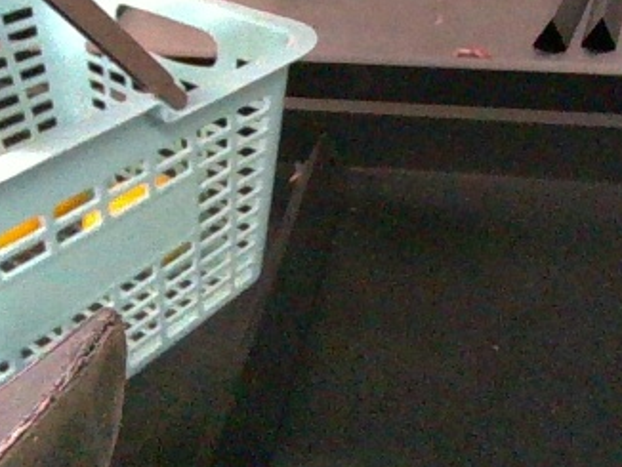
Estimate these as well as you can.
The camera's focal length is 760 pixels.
Centering the tool tip on the basket at (75, 199) calls for a sideways translation of 6 inches left.
For the fingertips to be even with the basket at (75, 199), the arm must advance 10 inches.
